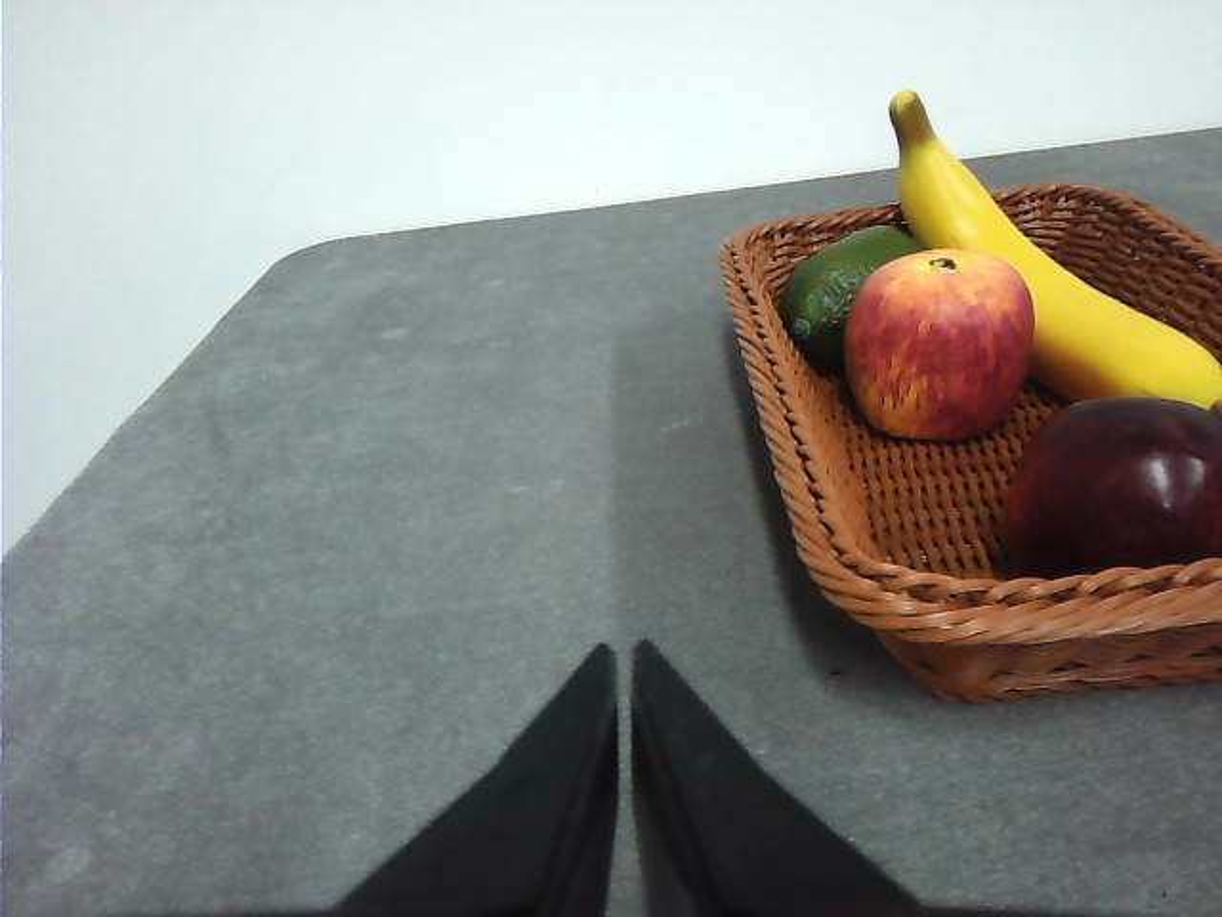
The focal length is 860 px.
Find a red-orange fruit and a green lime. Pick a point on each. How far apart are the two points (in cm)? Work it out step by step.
Red-orange fruit: at (940, 342), depth ≈ 31.0 cm
Green lime: at (839, 289), depth ≈ 37.2 cm
Difference across the image ≈ 3.8 cm
Depth difference = 37.2 − 31.0 = 6.2 cm
Total distance = √(difference across the image² + depth difference²) = √(3.8² + 6.2²) = 7.3 cm
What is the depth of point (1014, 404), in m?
0.360
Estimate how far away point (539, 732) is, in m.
0.096
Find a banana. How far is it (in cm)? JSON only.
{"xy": [1060, 306], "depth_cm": 34.4}
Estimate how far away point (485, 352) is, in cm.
49.2
